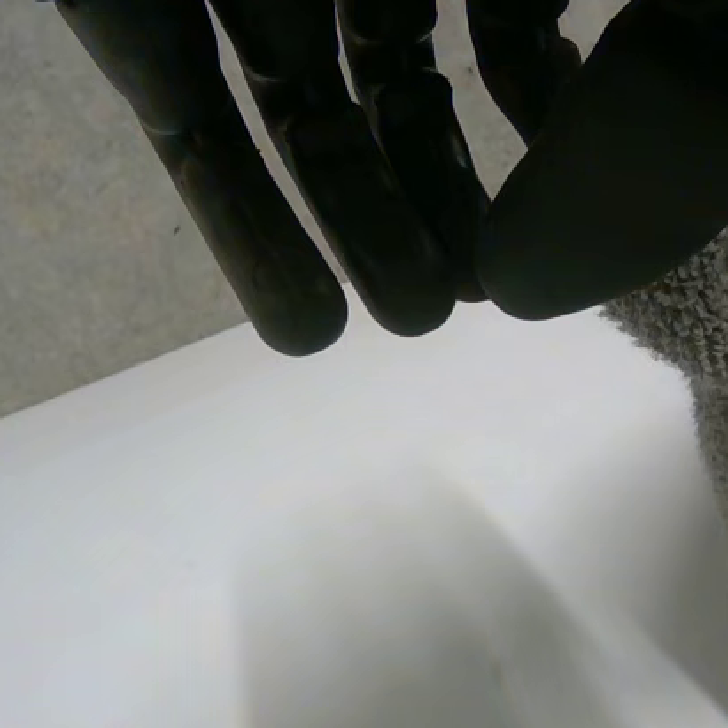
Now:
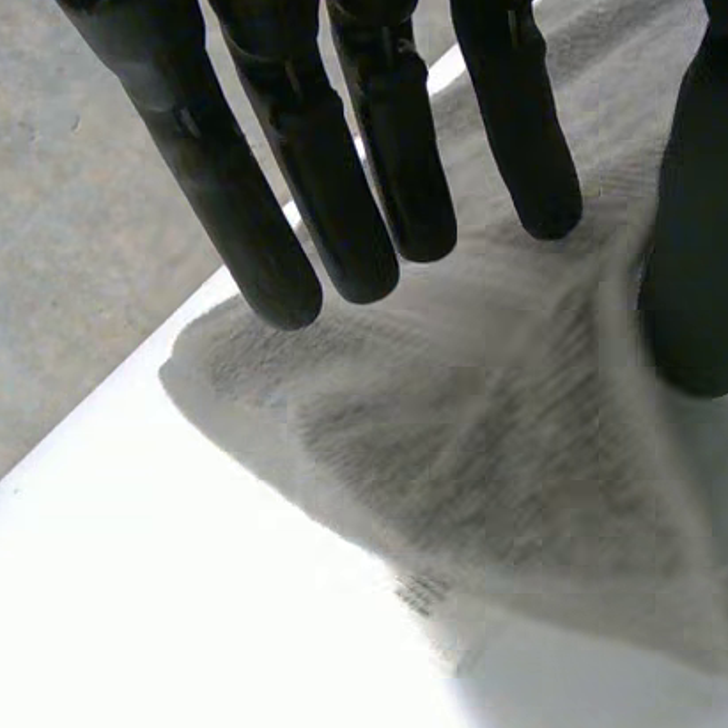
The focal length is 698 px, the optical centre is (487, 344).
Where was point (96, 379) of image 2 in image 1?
[17, 406]
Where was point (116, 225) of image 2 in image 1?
[97, 283]
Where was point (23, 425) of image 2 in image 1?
out of view
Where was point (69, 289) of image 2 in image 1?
[30, 322]
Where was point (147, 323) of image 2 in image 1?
[86, 374]
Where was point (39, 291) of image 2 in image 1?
[3, 314]
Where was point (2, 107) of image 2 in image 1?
[45, 156]
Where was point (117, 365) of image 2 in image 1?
[42, 400]
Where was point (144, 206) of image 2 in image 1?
[129, 276]
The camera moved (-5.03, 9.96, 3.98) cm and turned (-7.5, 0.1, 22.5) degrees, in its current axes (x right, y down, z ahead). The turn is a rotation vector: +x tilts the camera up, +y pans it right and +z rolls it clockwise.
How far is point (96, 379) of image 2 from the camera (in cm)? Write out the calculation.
Match in image 1: (17, 406)
Lens distortion: small
Without the rotation = (17, 406) rotated by (7.5, -0.1, -22.5) degrees = (65, 489)
Shift in y = 489 - 379 = 110 px
Pixels from centre = 489 - 344 = 145 px
Depth = (focal length * move down - pixels from centre * move ahead) / shift = (698 * 9.96 - 145 * 3.98) / 110 = (6952.08 - 577.1) / 110 = 6374.98 / 110 = 58.0 cm
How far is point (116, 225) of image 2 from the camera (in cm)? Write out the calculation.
Match in image 1: (97, 283)
Lens distortion: small
Without the rotation = (97, 283) rotated by (7.5, -0.1, -22.5) degrees = (82, 348)
Shift in y = 348 - 225 = 123 px
Pixels from centre = 348 - 344 = 4 px
Depth = (focal length * move down - pixels from centre * move ahead) / shift = (698 * 9.96 - 4 * 3.98) / 123 = (6952.08 - 15.92) / 123 = 6936.16 / 123 = 56.4 cm
